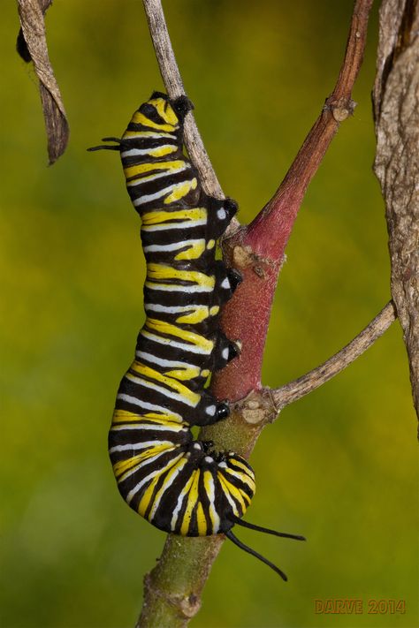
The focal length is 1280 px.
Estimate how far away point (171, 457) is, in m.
0.110
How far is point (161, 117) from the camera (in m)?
0.107
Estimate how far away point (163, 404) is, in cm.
11.0
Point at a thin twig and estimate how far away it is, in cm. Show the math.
Location: (336, 360)
Edges: (277, 406), (395, 314)
Apparent size = √((395 - 277)² + (406 - 314)²) = 150 px
True size ≈ 1.2 cm
Distance from the camera = focal length × true size / apparent size = 1280 × 1.2 / 150 = 10.2 cm
